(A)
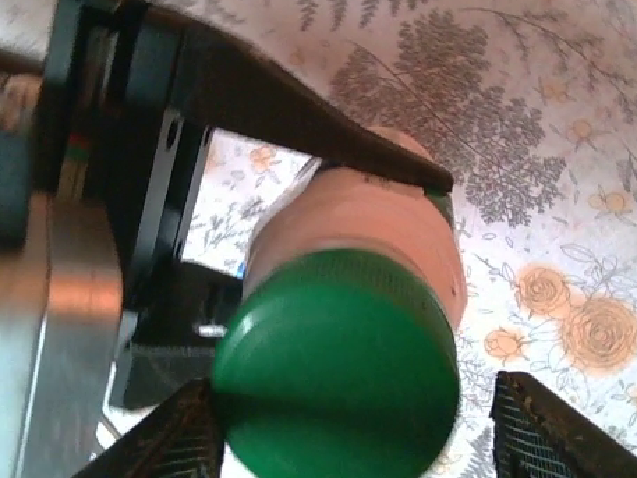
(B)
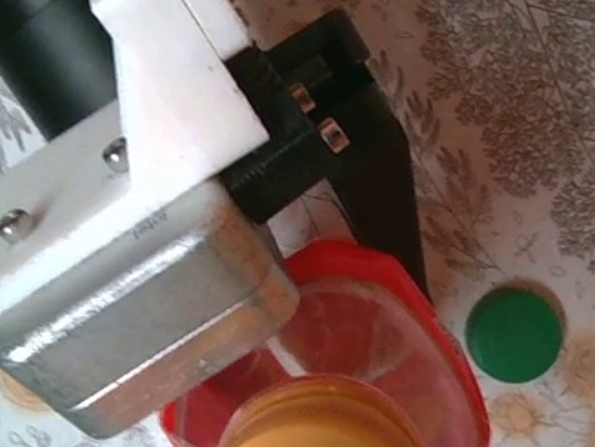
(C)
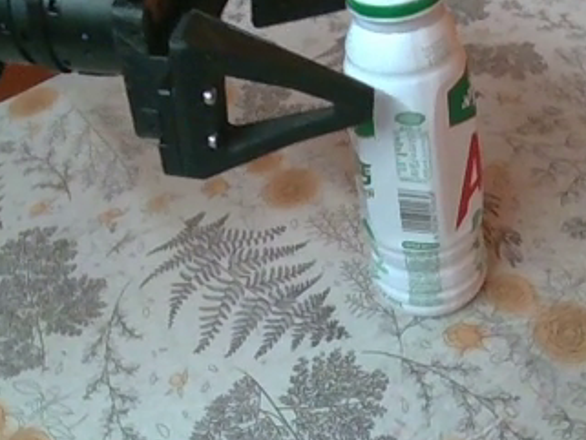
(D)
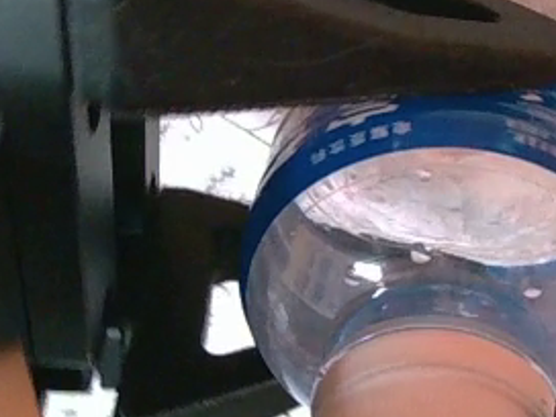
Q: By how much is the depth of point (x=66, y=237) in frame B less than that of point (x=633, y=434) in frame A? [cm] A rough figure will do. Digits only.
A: 20
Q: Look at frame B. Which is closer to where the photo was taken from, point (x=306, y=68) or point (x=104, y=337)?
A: point (x=104, y=337)
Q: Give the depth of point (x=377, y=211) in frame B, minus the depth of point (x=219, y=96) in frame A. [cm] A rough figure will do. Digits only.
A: 5
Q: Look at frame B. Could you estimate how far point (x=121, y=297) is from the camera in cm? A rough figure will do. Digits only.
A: 10
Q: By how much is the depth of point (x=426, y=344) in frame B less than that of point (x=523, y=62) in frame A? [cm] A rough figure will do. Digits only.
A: 19
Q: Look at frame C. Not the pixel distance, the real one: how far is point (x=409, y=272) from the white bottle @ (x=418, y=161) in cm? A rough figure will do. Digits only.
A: 8
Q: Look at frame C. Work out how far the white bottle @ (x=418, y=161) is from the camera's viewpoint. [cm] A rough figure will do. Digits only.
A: 31
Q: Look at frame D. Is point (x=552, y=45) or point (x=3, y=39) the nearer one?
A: point (x=3, y=39)
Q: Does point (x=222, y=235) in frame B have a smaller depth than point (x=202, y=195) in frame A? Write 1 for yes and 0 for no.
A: 1
